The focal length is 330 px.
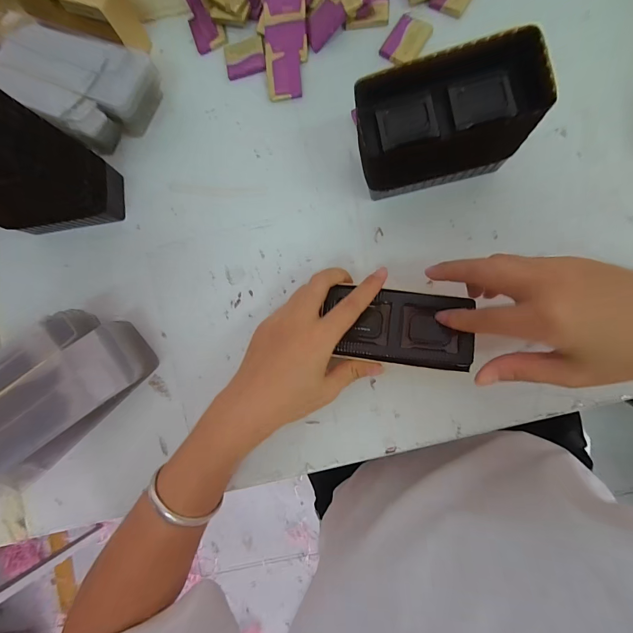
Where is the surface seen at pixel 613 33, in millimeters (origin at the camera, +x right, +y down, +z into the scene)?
(245, -233, 270)

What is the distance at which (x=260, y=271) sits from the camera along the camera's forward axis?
11.98 inches

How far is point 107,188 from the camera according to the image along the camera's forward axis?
30.9 cm

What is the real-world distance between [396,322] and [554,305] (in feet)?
0.329

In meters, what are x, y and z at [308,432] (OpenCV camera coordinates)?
(-0.007, 0.102, 0.288)

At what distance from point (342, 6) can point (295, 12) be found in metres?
0.044

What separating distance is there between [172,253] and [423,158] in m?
0.239

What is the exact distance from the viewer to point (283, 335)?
24.1cm

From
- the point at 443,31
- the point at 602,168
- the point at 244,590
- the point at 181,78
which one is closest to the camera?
the point at 602,168

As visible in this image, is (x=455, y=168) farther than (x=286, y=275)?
No

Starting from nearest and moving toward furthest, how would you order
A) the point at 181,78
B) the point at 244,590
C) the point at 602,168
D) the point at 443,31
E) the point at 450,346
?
the point at 450,346
the point at 602,168
the point at 443,31
the point at 181,78
the point at 244,590

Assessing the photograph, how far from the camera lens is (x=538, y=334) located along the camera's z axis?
0.182 metres

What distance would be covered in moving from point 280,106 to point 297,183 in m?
0.080

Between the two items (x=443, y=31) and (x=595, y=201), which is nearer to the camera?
(x=595, y=201)

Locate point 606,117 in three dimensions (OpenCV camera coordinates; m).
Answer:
(0.235, -0.162, 0.266)

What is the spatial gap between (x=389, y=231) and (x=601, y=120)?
0.618 ft

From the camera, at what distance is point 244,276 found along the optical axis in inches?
12.07

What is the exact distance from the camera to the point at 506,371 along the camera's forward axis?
204 mm

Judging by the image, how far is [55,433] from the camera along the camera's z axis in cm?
28.4

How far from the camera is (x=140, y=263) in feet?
1.054

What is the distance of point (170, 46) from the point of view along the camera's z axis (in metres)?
0.333

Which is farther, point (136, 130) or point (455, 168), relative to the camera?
point (136, 130)

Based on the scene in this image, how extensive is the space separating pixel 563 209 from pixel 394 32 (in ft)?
0.709
